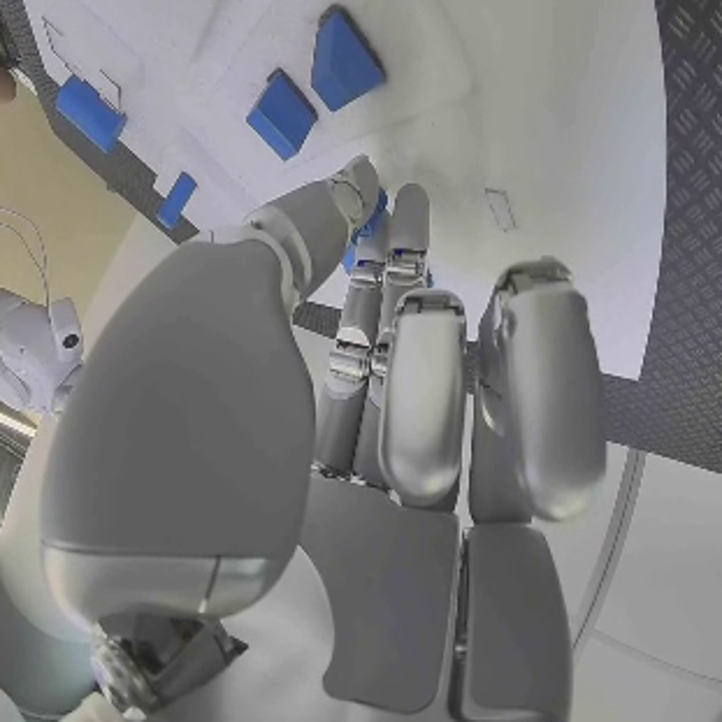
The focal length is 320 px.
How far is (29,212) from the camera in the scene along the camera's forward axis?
1.314m

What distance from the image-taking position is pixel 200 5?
0.074 meters

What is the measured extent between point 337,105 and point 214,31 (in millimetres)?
68

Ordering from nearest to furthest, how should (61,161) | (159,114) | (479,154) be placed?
(479,154)
(159,114)
(61,161)

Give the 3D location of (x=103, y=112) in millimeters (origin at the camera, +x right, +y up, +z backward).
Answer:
(-205, 159, -165)

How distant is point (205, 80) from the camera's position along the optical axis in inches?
4.48

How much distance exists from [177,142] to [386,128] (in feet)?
0.512

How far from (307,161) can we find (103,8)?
5.32 inches

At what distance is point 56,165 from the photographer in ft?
4.593

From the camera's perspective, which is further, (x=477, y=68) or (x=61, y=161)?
(x=61, y=161)

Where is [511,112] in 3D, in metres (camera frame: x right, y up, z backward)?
(0.048, 0.056, -0.078)

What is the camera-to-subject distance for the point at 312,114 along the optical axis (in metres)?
0.102

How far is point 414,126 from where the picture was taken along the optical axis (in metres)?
0.100

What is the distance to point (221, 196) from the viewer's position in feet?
0.666

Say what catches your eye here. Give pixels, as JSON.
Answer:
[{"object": "small blue peg", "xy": [370, 228]}]

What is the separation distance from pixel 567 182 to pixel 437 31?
0.058m

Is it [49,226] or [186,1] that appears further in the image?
[49,226]

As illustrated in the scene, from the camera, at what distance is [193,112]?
14.2cm
